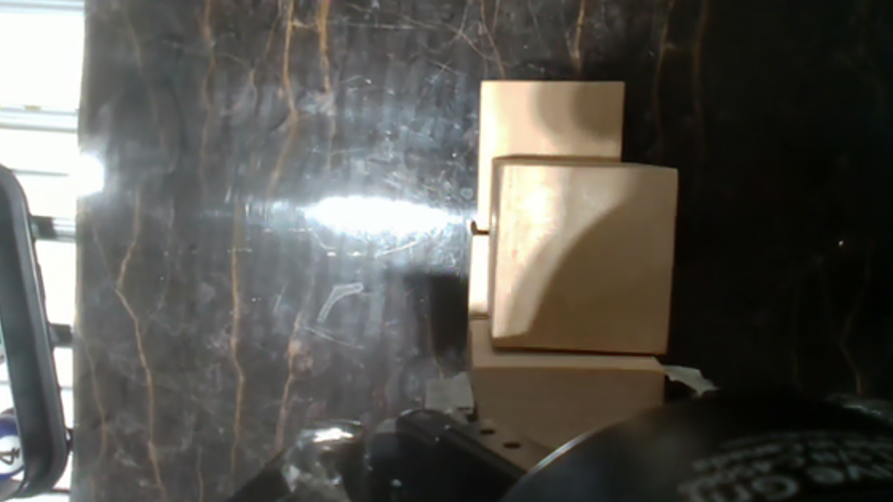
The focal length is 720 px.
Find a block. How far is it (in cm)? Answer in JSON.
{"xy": [583, 213], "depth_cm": 19.5}
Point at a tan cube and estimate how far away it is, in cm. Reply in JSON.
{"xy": [543, 119], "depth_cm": 24.0}
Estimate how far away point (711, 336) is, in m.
0.293
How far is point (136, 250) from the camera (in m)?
0.298
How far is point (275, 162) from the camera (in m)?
0.293
